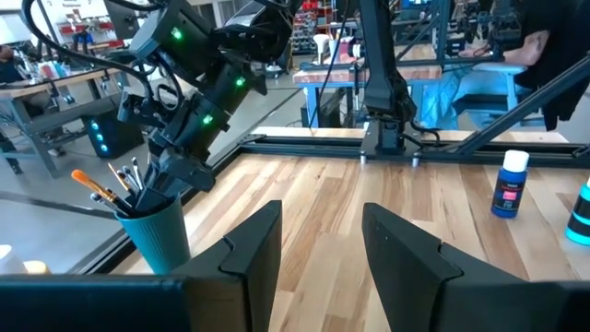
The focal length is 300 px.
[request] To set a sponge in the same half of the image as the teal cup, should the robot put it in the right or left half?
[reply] left
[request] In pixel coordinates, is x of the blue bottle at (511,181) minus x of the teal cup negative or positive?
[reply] positive
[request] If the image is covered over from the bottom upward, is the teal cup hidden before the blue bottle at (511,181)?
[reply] yes
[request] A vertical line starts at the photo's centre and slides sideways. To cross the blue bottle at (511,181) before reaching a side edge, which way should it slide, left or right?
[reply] right
